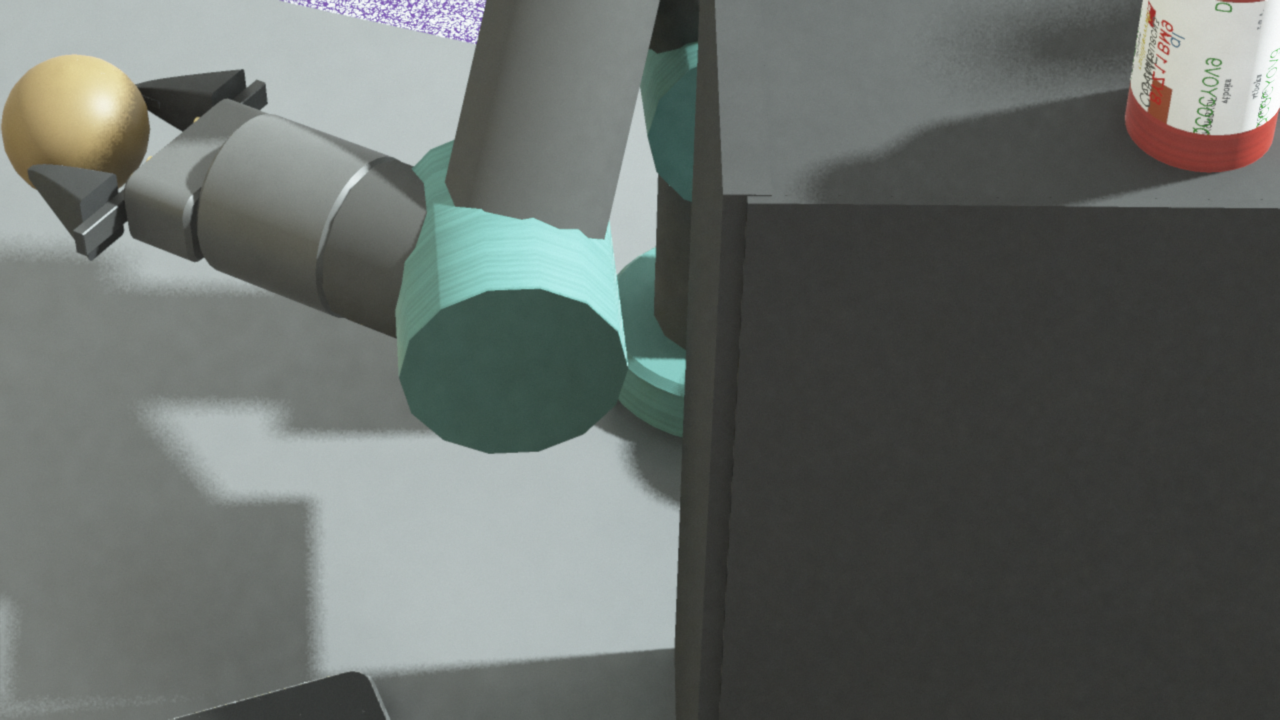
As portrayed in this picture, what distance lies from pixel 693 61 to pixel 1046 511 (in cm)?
38.2

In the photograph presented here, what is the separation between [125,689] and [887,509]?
475 millimetres

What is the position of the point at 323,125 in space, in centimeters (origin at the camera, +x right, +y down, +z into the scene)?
(-17.0, -12.6, 170.0)

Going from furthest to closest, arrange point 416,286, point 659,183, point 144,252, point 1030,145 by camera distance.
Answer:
point 144,252
point 659,183
point 416,286
point 1030,145

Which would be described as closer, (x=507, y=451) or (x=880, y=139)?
(x=880, y=139)

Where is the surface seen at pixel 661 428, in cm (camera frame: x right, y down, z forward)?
(1.0, 3.3, 152.7)

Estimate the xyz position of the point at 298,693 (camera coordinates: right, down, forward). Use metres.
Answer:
(-0.151, 0.147, 1.395)

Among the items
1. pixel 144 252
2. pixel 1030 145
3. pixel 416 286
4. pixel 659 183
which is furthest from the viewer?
pixel 144 252

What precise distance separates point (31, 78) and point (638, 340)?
31.7 cm

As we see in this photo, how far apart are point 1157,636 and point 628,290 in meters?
0.503

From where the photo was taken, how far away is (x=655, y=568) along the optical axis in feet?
4.808

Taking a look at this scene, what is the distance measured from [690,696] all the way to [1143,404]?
0.264 meters

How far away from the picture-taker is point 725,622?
1099 mm

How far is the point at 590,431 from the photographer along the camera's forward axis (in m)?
1.531

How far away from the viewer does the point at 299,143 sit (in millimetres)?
1361

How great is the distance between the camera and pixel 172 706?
139.9cm

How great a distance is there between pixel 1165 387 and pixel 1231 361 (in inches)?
0.91

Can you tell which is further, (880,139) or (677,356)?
(677,356)

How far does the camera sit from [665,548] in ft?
4.839

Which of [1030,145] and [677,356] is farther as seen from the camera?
[677,356]

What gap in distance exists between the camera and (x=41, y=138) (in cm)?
140.4

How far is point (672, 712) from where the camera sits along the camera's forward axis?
140.2cm

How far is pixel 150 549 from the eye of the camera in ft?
4.817
